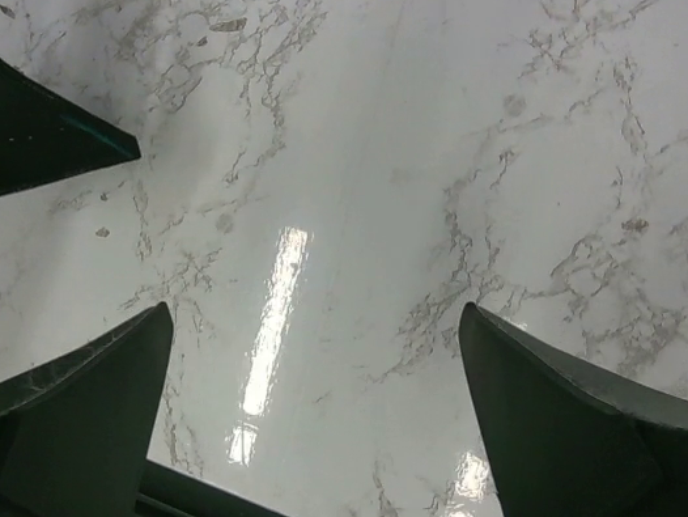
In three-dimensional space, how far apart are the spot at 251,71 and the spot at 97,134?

11.5 centimeters

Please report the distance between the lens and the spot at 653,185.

29.0 centimeters

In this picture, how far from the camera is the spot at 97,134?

26.5 centimeters

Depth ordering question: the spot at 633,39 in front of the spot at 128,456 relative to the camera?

nope

